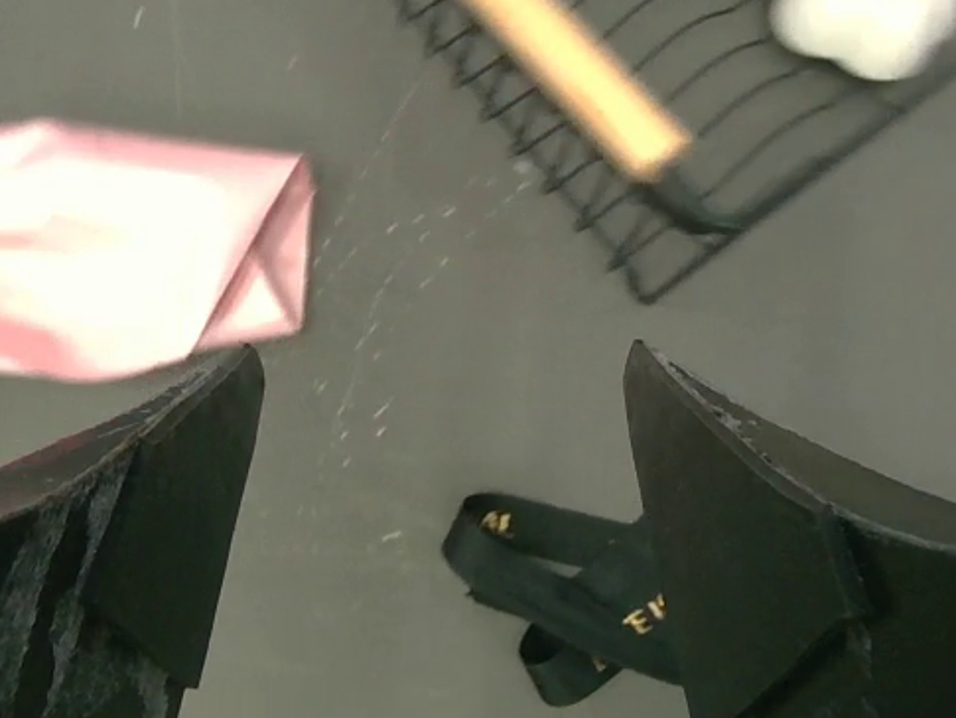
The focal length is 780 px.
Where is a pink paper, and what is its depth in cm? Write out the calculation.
Location: (42, 249)
Edges: (54, 378), (74, 126)
Size in pixels = √((74 - 54)² + (378 - 126)²) = 253 px
True size ≈ 13.5 cm
Distance from the camera = focal length · true size / size in pixels = 780 · 13.5 / 253 = 41.6 cm
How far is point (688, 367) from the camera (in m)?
0.394
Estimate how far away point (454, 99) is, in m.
0.456
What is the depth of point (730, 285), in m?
0.405
